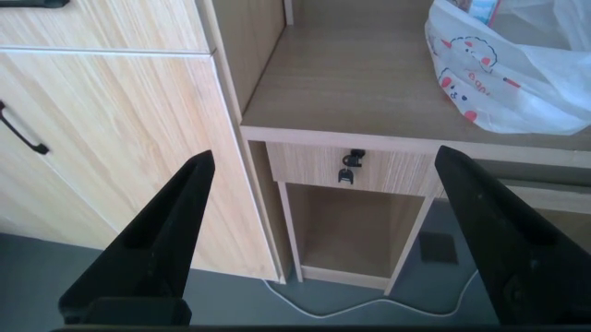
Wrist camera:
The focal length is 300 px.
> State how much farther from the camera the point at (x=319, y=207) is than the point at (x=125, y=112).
Around 21.7 inches deeper.
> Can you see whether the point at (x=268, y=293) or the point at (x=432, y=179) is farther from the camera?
Looks like the point at (x=268, y=293).
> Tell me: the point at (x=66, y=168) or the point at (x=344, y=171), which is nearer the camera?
Pretty sure it's the point at (x=344, y=171).
